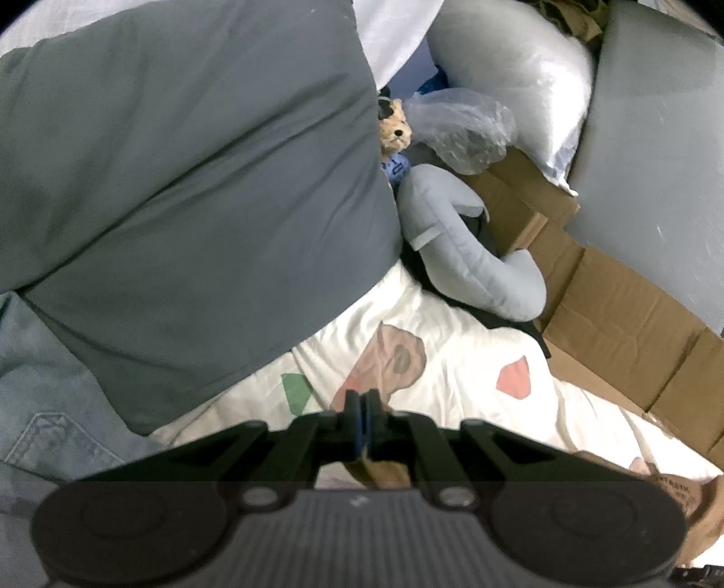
The camera sees point (273, 309) at a depth of thirteen inches.
The z-distance from the camera to point (353, 190) is fourteen inches.
In this image, the depth of point (626, 264) is roughly nineteen inches.
The estimated distance from point (350, 323) to point (445, 377) is five inches.
Looking through the camera, point (546, 140) is about seventeen inches away.
Relative to the camera, point (350, 323) sits at a depth of sixteen inches.
The depth at point (186, 151) is nine inches.
The range from the camera to point (445, 377) is fifteen inches.
